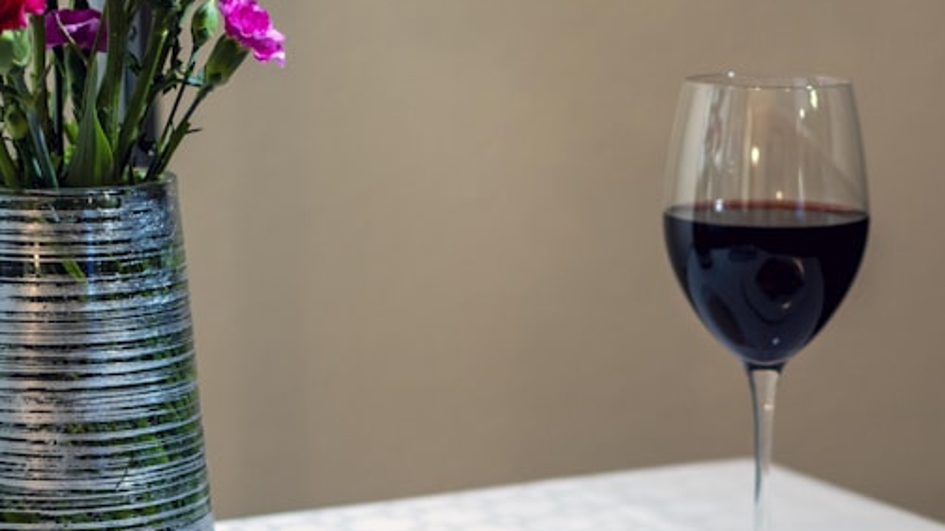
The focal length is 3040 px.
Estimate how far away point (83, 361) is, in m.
1.227
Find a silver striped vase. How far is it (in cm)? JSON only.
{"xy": [60, 421], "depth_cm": 122.4}
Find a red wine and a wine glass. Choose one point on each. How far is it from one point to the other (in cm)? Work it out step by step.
Red wine: at (765, 271), depth ≈ 133.9 cm
Wine glass: at (764, 239), depth ≈ 133.4 cm
Offset across the image ≈ 1.4 cm
Depth offset = 133.9 − 133.4 = 0.5 cm
Distance = √(offset across the image² + depth offset²) = √(1.4² + 0.5²) = 1.5 cm
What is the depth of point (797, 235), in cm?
133.5
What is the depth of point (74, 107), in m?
1.242
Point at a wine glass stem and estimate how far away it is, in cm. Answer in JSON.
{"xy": [762, 470], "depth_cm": 140.0}
